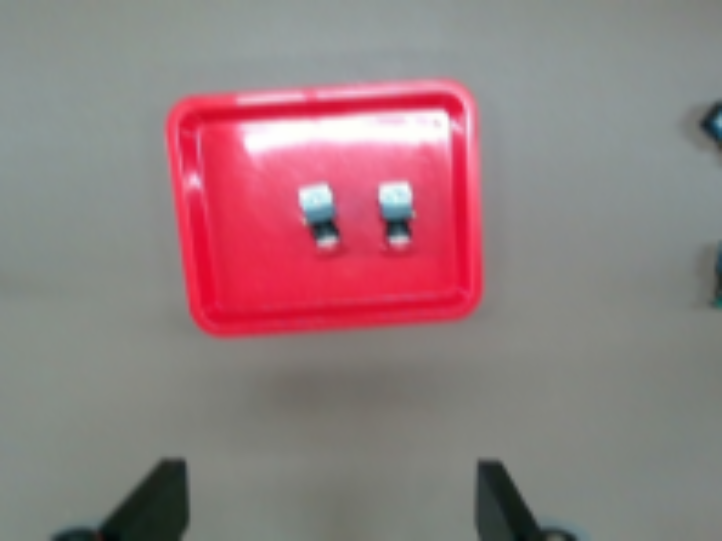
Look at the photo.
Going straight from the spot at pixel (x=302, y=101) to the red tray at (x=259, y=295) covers 223 mm.
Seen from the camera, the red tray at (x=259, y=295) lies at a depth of 576 mm.
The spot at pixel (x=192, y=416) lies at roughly 594 mm from the camera.
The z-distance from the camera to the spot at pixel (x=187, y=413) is 593 mm.
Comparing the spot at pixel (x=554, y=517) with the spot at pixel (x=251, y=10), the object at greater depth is the spot at pixel (x=554, y=517).
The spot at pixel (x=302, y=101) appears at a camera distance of 521 mm.
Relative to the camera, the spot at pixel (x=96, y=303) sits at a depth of 570 mm.
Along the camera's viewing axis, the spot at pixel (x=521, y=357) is 596 mm out.
